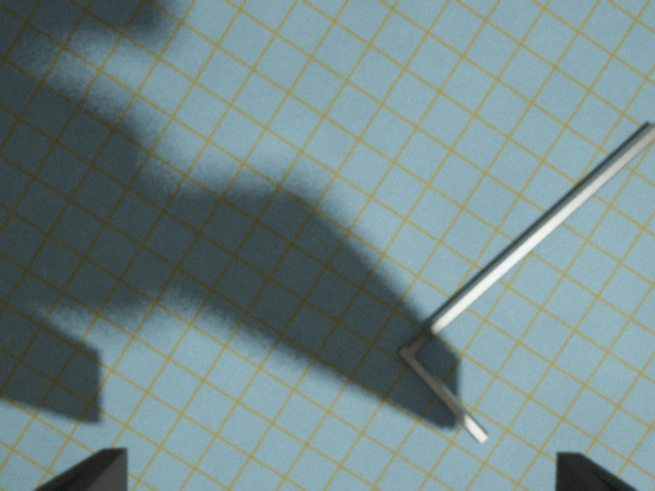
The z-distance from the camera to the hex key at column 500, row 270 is 0.125 m.
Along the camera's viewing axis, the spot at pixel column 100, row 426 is 0.134 m out.
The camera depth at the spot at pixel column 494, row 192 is 0.127 m.
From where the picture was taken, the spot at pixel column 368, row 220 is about 0.128 m away.
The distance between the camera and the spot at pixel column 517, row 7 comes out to 0.124 m.
